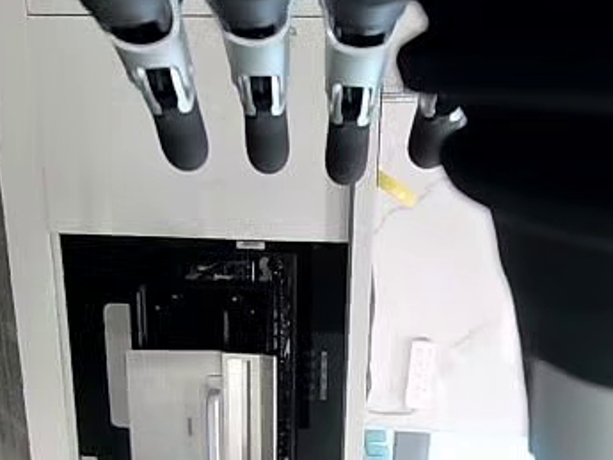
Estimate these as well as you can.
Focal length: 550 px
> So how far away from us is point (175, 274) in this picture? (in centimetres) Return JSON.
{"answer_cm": 101.6}
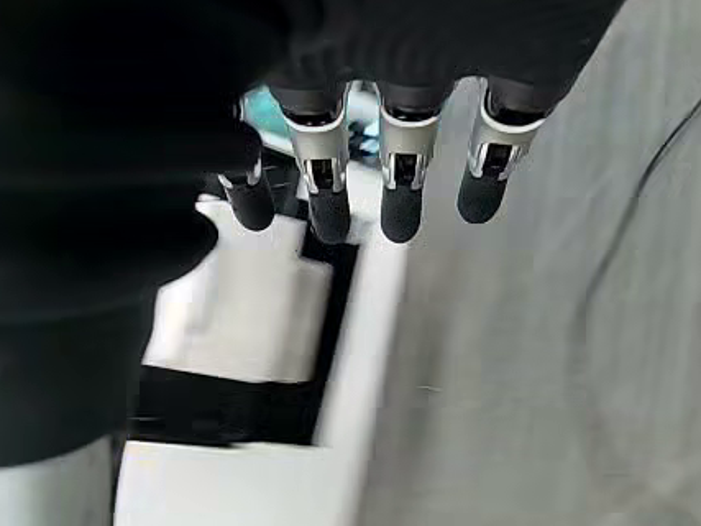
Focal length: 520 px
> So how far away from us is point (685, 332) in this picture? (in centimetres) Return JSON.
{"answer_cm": 59.7}
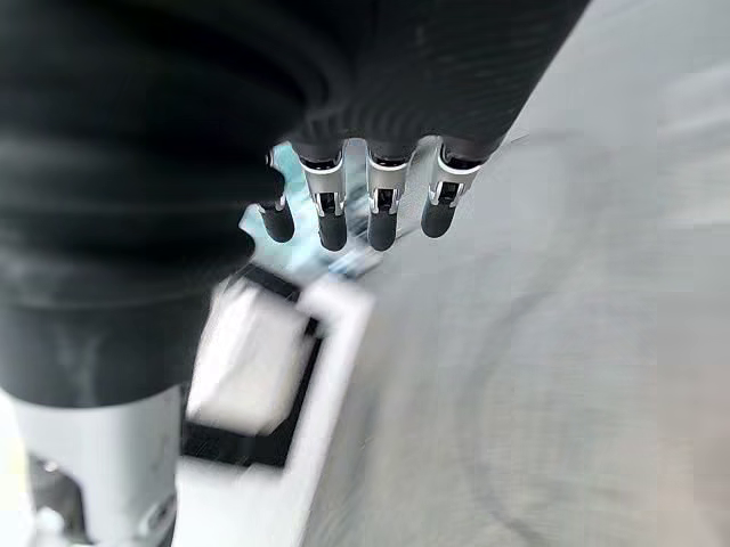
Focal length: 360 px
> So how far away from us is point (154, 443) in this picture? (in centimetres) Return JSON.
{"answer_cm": 7.0}
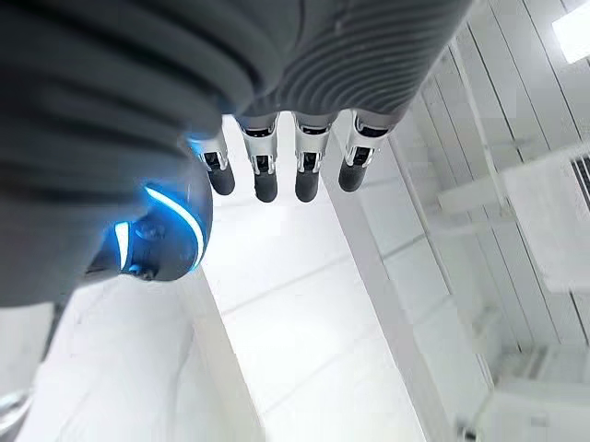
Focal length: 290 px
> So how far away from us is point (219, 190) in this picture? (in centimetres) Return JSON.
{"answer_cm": 18.5}
